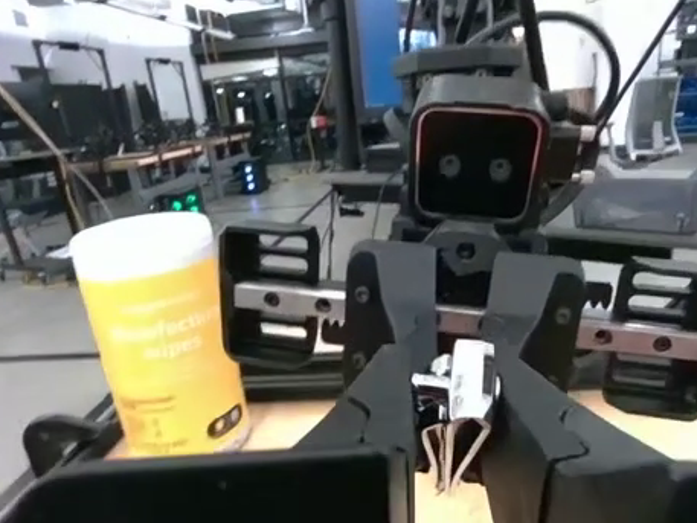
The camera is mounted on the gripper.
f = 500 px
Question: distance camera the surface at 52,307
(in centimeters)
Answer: The depth is 354.9 cm.

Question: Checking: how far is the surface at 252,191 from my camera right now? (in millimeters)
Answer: 5698 mm from the camera.

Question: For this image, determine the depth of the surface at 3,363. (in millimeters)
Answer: Roughly 2793 mm from the viewpoint.

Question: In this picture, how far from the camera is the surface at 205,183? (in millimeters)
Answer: Estimated at 5527 mm.

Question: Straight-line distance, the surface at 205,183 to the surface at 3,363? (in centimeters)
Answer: 307.7 cm

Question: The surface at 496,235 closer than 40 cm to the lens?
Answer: yes

